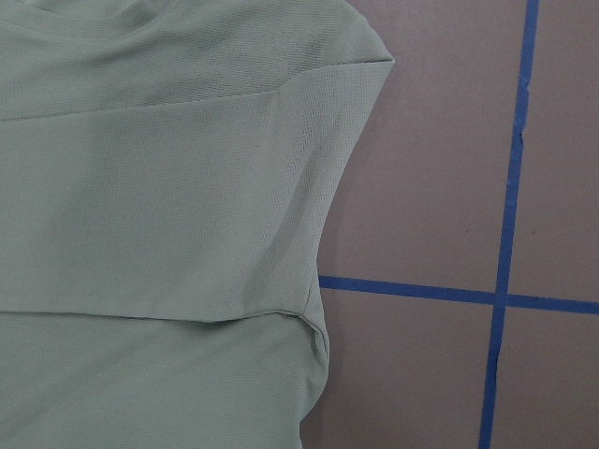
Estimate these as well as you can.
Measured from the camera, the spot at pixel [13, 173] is 0.328 m away.
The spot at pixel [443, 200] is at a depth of 0.346 m.
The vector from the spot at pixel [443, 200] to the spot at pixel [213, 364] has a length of 0.222 m.
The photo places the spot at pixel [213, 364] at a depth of 0.335 m.
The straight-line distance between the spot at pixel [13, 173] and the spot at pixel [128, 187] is 0.087 m.
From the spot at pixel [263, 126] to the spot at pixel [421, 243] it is 0.156 m.
